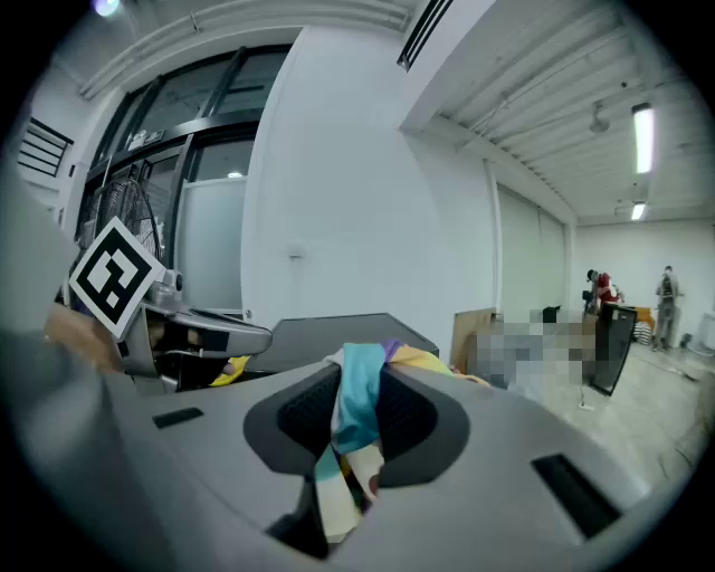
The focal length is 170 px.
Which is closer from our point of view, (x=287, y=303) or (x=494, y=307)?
(x=287, y=303)

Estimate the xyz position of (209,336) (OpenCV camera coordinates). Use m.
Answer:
(-0.133, 0.051, 0.114)

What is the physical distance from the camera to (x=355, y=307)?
47.31 inches

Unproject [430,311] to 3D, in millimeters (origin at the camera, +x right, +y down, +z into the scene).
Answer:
(589, 280, 1370)

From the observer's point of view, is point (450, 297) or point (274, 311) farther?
point (450, 297)

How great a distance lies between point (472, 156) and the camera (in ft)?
4.834

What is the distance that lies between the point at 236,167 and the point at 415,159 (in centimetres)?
168.5

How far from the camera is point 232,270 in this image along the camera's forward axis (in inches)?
49.21

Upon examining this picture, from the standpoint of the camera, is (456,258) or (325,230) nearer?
(325,230)

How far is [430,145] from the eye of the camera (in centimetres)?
132.5

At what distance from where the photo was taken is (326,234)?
44.55 inches

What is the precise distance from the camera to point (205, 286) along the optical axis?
118.7cm

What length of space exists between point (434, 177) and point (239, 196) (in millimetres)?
1758

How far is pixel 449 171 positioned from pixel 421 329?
1.517 meters

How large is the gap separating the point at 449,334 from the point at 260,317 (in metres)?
1.582

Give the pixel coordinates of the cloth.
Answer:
(355, 429)

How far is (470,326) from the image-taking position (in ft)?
4.842

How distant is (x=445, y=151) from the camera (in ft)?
4.496
